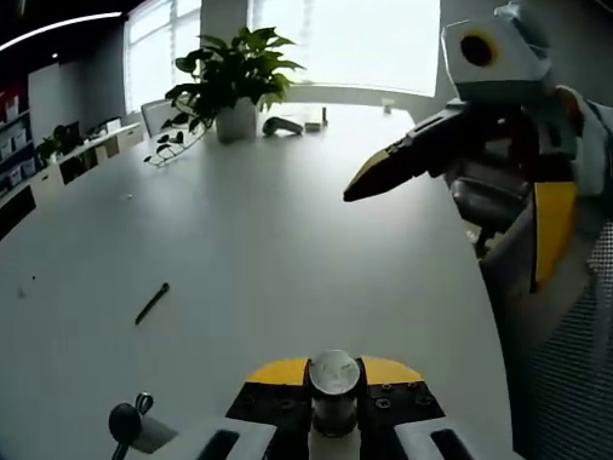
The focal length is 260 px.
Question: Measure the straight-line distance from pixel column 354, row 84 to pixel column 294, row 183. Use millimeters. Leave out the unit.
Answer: 2085

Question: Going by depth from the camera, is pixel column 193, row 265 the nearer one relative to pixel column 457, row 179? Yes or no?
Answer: yes

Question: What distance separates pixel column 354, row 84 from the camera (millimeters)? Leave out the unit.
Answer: 2029

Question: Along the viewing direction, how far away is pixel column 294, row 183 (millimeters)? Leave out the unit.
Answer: 414

